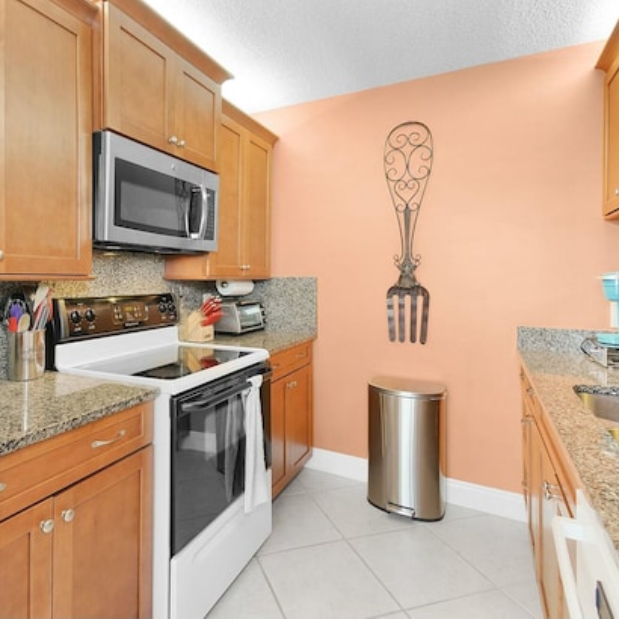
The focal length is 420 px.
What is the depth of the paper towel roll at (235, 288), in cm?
281.4
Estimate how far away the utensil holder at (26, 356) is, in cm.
152.1
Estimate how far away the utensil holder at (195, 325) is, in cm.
246.3
